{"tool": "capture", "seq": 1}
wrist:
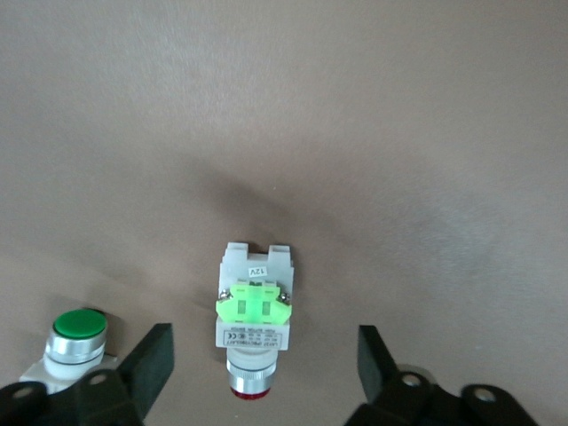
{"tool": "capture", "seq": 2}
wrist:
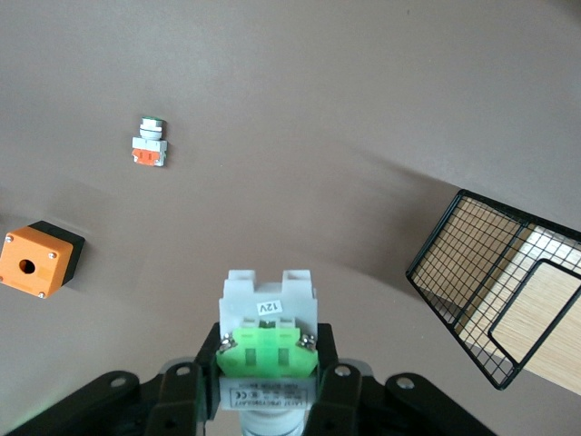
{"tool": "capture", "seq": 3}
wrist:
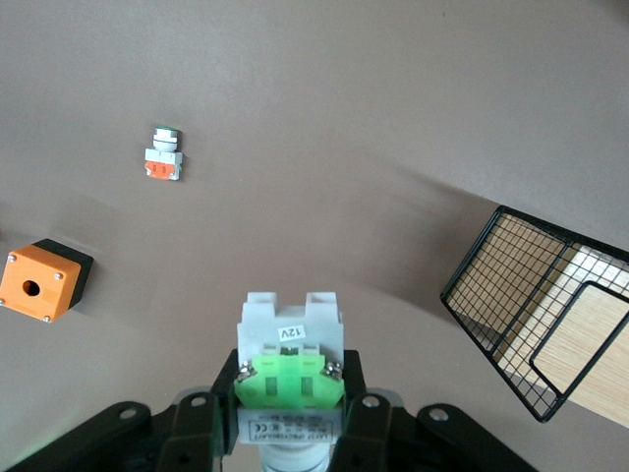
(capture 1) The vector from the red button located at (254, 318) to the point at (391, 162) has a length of 10.8 centimeters.
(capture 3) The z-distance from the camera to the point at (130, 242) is 52.6 centimeters.
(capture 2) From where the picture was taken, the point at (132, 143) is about 46.6 centimeters away.
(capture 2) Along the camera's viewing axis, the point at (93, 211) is 52.0 centimeters out.
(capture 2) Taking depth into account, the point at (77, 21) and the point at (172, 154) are 20.1 centimeters apart.
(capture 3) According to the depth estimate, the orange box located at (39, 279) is 47.2 centimeters from the camera.
